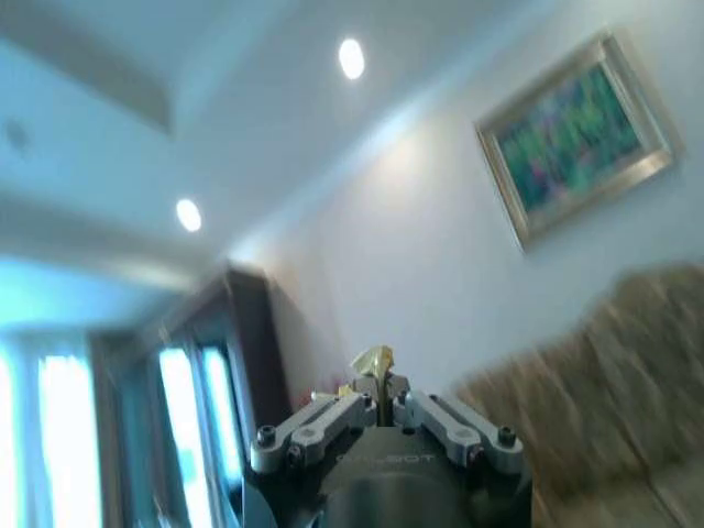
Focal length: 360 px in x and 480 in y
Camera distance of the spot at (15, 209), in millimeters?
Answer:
approx. 2239 mm
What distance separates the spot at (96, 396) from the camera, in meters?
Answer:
approx. 3.091 m
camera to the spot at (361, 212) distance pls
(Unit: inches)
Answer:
approx. 102.4 in
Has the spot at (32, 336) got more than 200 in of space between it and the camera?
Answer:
no
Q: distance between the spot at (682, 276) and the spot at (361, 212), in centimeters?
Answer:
approx. 177.3 cm
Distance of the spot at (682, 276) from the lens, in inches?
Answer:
approx. 59.8 in
